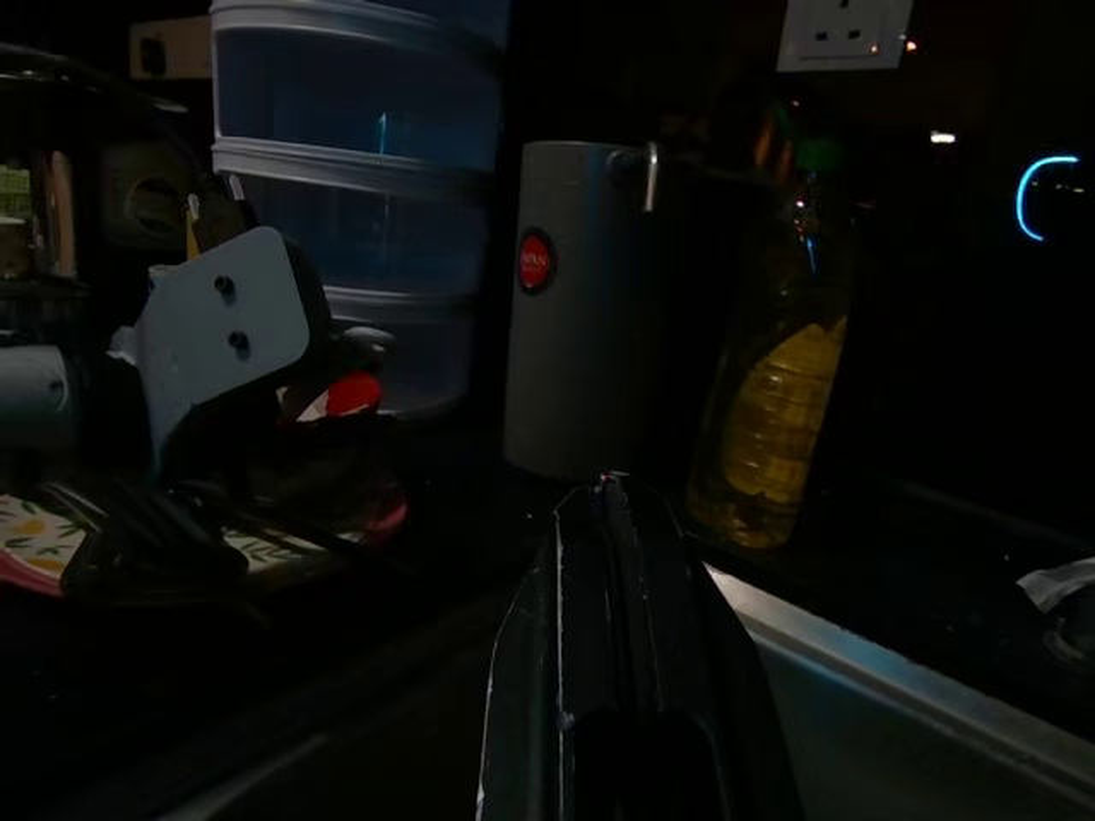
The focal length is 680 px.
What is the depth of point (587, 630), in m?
0.07
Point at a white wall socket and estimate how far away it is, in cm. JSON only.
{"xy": [830, 35], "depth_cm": 45.1}
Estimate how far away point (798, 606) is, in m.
0.42
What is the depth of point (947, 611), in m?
0.41
